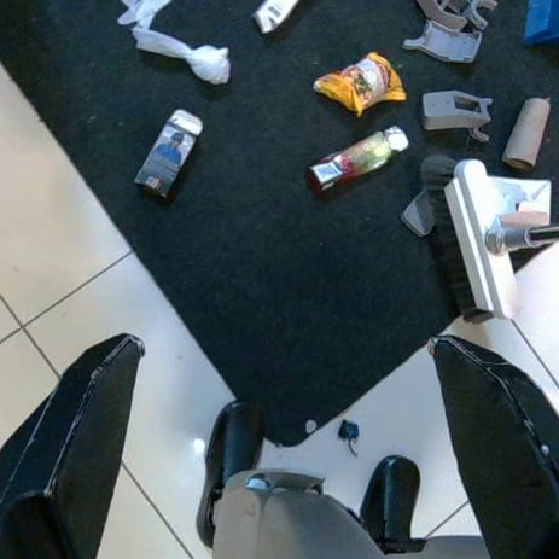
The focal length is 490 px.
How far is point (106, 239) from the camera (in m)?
0.678
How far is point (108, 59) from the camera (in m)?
0.692
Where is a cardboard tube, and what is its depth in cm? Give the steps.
Location: (524, 134)
Edge pixels: (516, 168), (539, 98)
Size in the image = sqrt((539 - 516)**2 + (168 - 98)**2) = 74 px
Real size ~ 10.8 cm
Distance from the camera = focal length * real size / size in the image = 490 * 10.8 / 74 = 71.5 cm
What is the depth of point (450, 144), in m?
0.745
